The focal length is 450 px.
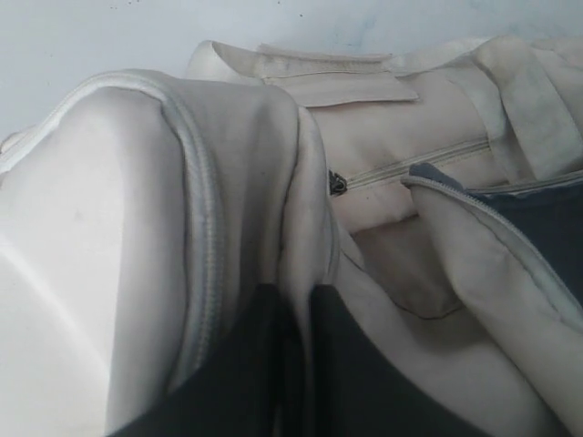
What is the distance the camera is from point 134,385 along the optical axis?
9.0cm

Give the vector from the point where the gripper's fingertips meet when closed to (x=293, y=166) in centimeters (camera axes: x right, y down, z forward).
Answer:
(-0.1, -4.1, 1.3)

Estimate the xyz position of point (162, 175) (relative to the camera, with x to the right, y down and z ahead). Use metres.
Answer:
(-0.029, -0.005, 0.103)

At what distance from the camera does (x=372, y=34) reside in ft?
1.223

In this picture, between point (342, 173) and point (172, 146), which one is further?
point (342, 173)

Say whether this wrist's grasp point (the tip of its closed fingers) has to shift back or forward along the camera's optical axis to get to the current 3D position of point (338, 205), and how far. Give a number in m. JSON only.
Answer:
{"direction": "forward", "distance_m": 0.152}

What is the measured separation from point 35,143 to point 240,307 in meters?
0.068

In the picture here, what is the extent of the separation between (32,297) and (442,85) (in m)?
0.291

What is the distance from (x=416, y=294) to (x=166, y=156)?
189 mm

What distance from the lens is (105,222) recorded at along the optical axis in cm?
10.3

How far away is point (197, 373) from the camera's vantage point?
0.077 meters

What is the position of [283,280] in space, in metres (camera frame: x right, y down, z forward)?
(-0.002, 0.021, 0.116)

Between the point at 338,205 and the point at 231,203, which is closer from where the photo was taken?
the point at 231,203

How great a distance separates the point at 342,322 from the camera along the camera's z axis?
3.70 inches

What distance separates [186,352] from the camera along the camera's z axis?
9.5 centimetres

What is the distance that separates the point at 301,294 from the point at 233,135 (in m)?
0.045

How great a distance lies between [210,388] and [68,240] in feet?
0.193

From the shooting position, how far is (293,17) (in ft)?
1.208

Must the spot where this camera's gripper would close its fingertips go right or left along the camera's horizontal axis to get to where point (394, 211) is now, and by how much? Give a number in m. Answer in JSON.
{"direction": "right", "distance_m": 0.062}

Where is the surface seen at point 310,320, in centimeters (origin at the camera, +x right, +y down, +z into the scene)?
(0.5, 2.9, 10.8)

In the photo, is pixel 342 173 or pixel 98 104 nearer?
pixel 98 104

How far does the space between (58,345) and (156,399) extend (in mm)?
36

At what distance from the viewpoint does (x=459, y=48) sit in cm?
35.5

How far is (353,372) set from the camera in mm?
76

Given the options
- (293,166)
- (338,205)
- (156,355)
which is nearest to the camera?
(156,355)

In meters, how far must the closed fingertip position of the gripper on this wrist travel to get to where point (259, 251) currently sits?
0.020

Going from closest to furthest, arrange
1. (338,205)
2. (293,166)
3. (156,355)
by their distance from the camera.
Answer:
(156,355)
(293,166)
(338,205)
